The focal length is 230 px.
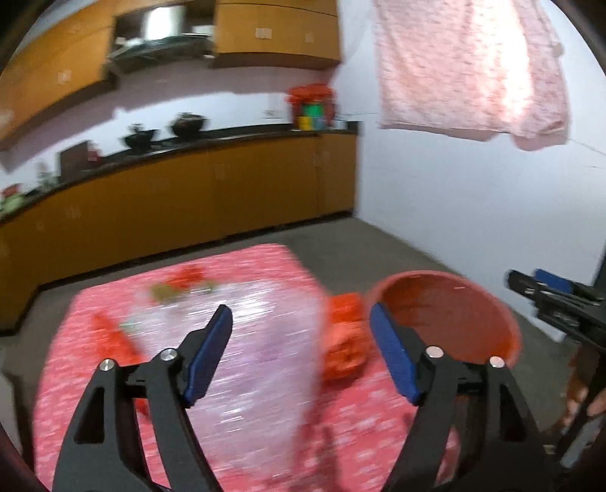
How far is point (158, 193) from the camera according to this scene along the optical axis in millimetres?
1316

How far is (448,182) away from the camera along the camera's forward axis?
1126mm

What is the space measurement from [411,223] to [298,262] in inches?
32.33

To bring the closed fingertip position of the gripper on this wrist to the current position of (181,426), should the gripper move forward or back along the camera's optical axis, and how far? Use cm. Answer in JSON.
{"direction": "back", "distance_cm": 9.1}

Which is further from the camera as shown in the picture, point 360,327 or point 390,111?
point 390,111

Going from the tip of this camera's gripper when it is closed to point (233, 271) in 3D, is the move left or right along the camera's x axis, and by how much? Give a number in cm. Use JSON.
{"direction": "left", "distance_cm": 13.9}

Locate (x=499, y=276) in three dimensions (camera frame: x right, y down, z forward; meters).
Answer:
(1.061, 0.168, 0.916)

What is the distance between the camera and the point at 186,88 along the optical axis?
1494 millimetres

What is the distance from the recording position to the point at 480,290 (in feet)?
1.14

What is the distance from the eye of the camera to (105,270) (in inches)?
53.58

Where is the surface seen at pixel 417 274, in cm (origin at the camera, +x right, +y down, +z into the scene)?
(22.6, 5.7, 41.6)

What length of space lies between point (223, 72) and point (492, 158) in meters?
2.12

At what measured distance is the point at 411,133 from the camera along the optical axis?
4.153 ft

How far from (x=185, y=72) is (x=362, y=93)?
1.53 m

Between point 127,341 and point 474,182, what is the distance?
1.42 m

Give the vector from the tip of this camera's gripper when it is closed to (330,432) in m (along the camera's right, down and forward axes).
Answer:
(0.028, 0.150, 0.045)

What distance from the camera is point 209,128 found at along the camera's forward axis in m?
1.74

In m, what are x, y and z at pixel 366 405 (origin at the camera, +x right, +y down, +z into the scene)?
(0.068, 0.170, 0.200)

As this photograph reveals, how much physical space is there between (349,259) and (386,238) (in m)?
0.43

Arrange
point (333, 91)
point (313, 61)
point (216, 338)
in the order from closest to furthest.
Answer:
point (216, 338) < point (313, 61) < point (333, 91)

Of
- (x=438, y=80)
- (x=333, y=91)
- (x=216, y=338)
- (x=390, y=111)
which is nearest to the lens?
(x=216, y=338)

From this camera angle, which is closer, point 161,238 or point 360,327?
point 360,327

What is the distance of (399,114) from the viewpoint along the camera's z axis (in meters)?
1.27

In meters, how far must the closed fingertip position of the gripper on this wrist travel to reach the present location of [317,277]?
1.16

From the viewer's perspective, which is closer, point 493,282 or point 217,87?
point 493,282

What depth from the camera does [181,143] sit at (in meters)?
1.40

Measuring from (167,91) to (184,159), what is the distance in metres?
0.86
